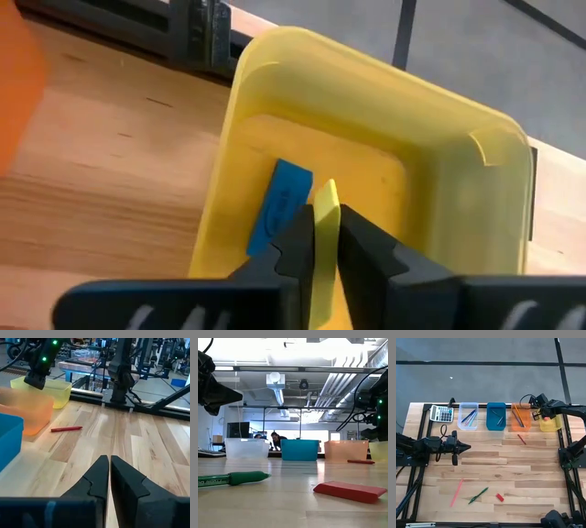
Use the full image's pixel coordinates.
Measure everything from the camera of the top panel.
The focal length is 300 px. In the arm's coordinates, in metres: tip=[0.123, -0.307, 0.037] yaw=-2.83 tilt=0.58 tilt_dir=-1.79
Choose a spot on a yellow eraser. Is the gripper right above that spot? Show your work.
Yellow eraser: at (326, 240)
Where the gripper would land: (288, 213)
Gap right in the image ≈ -0.006 m, ignoring height (the point only appears right of the landing spot because of the viewpoint)
Gap up in the image ≈ -0.008 m
Image right, in the arm's axes = (cos(yaw), sin(yaw)) = (cos(-2.83), sin(-2.83)) = (-0.952, -0.307)
Image up, in the arm's axes = (-sin(yaw), cos(yaw)) = (0.307, -0.952)
Move = gap right · image right + gap up · image up = -0.006 · (-0.952, -0.307) + (-0.008) · (0.307, -0.952) = (0.003, 0.009) m
Target = tip + move = (0.123, -0.307) + (0.003, 0.009) = (0.126, -0.298) m
Length of the move = √(0.003² + 0.009²) = 0.009 m
Lined up (within 0.02 m)? 0.009 < 0.02, so yes
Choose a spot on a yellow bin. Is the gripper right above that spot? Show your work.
Yellow bin: at (459, 174)
Where the gripper would land: (288, 213)
Gap right in the image ≈ 0.084 m
Gap up in the image ≈ 0.020 m
Image right, in the arm's axes = (cos(yaw), sin(yaw)) = (cos(-2.83), sin(-2.83)) = (-0.952, -0.307)
Image up, in the arm's axes = (-sin(yaw), cos(yaw)) = (0.307, -0.952)
Move = gap right · image right + gap up · image up = 0.084 · (-0.952, -0.307) + 0.020 · (0.307, -0.952) = (-0.074, -0.045) m
Target = tip + move = (0.123, -0.307) + (-0.074, -0.045) = (0.049, -0.352) m
Length of the move = √((-0.074)² + (-0.045)²) = 0.087 m
Lined up (within 0.02 m)? 0.087 ≥ 0.02, so no
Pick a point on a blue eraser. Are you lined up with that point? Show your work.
Blue eraser: at (279, 206)
Where the gripper would land: (288, 213)
Gap right in the image ≈ -0.007 m
Gap up in the image ≈ 0.003 m
Image right, in the arm's axes = (cos(yaw), sin(yaw)) = (cos(-2.83), sin(-2.83)) = (-0.952, -0.307)
Image up, in the arm's axes = (-sin(yaw), cos(yaw)) = (0.307, -0.952)
Move = gap right · image right + gap up · image up = -0.007 · (-0.952, -0.307) + 0.003 · (0.307, -0.952) = (0.008, -0.001) m
Target = tip + move = (0.123, -0.307) + (0.008, -0.001) = (0.131, -0.308) m
Length of the move = √(0.008² + (-0.001)²) = 0.008 m
Lined up (within 0.02 m)? 0.008 < 0.02, so yes
